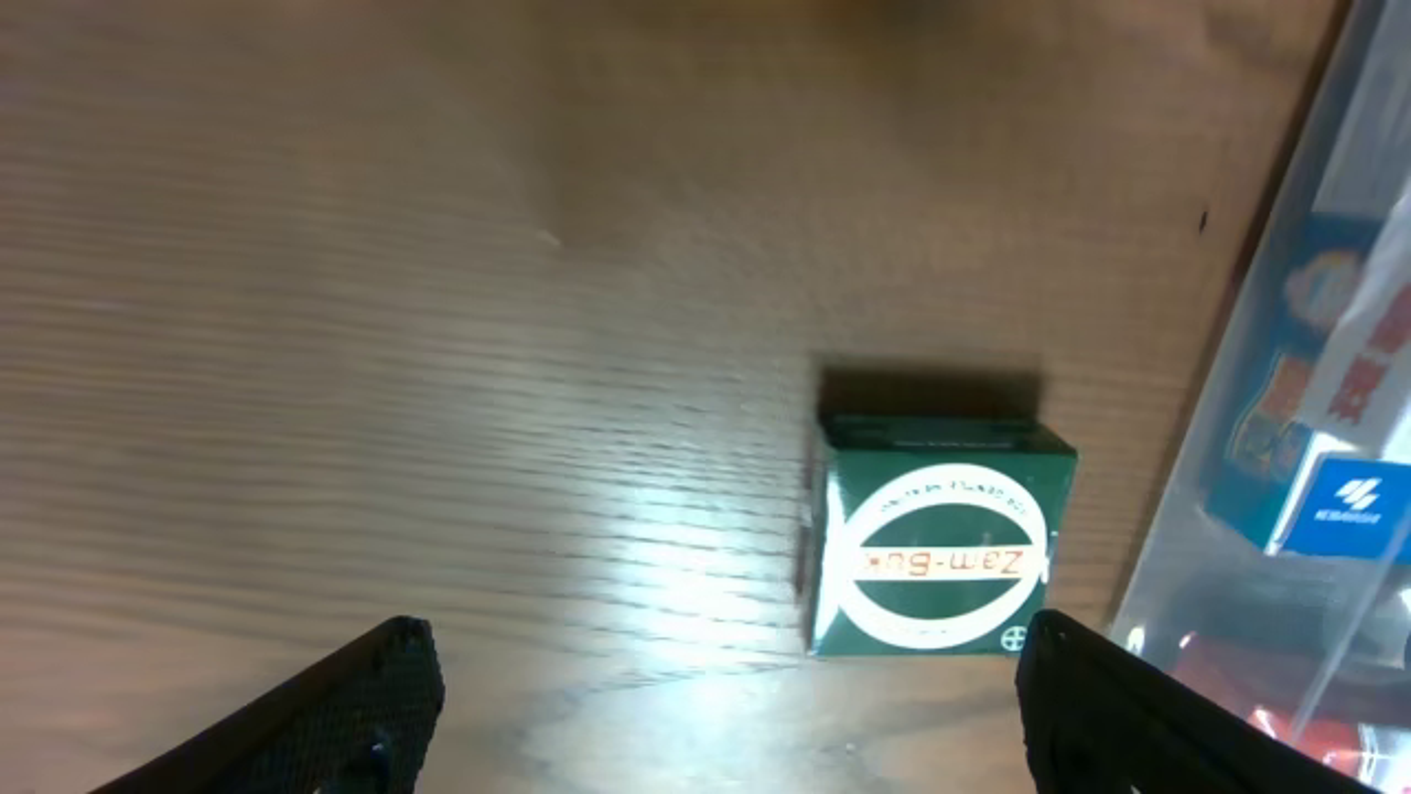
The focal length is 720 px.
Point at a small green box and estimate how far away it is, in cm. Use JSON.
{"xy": [938, 488], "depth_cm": 17.8}
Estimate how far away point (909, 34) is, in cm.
16.5
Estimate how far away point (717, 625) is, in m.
0.219
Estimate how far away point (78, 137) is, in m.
0.161
